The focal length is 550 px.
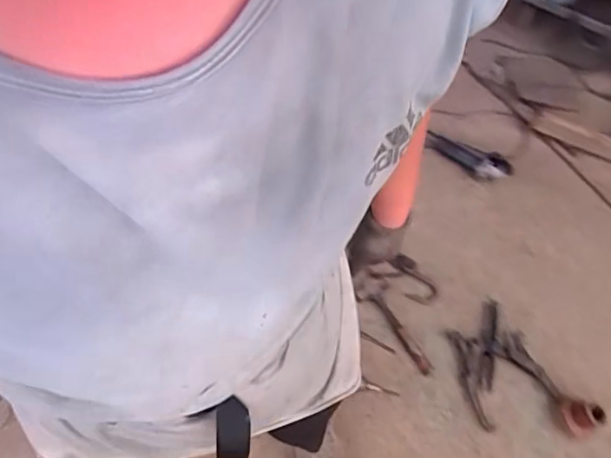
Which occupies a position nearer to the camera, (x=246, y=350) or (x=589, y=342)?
(x=246, y=350)

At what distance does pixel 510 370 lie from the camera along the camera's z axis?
1725 millimetres

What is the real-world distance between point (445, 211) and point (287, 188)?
5.783 ft

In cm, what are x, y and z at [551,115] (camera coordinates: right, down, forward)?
(103.7, -47.7, 233.2)

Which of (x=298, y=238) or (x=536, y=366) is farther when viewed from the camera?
(x=536, y=366)

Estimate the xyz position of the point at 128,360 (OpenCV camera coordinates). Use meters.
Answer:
(-0.124, 0.092, 0.386)

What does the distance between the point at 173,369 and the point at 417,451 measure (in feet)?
4.251

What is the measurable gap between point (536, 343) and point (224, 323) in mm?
1614

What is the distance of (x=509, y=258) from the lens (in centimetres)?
192.5

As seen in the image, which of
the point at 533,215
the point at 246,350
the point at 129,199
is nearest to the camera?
the point at 129,199

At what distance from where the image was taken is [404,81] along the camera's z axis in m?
0.327

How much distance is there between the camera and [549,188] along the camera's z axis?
2128mm

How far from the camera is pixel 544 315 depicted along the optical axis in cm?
182.8

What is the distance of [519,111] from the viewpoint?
232.0cm

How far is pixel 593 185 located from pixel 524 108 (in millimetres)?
427

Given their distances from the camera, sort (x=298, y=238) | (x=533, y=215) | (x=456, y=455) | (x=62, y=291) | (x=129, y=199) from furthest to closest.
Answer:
(x=533, y=215) → (x=456, y=455) → (x=298, y=238) → (x=62, y=291) → (x=129, y=199)

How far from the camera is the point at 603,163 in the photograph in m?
2.189

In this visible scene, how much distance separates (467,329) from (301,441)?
95.4 cm

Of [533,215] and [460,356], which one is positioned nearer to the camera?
[460,356]

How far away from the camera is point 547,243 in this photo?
197.7cm

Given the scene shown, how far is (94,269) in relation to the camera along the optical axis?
0.292 metres

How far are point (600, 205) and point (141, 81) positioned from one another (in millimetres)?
2195

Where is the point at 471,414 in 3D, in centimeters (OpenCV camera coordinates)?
(48.2, 53.8, 160.7)
